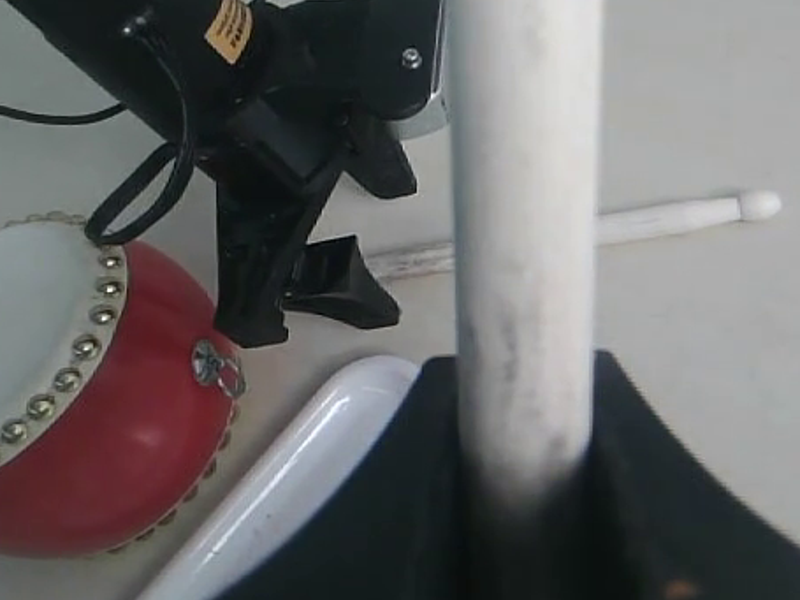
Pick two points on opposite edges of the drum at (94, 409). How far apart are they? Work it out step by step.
Physical size ≈ 12.5 cm
Opposite edges: (94, 245), (94, 551)
Apparent size = 551 − 245 = 306 px
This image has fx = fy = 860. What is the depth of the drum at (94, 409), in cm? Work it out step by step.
Distance = focal length × physical size / apparent size = 860 × 12.5 / 306 = 35.1 cm
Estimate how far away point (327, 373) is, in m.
0.41
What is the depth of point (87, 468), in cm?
33.0
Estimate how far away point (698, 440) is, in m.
0.34
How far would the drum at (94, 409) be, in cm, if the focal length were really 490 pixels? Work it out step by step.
Distance = focal length × physical size / apparent size = 490 × 12.5 / 306 = 20.0 cm
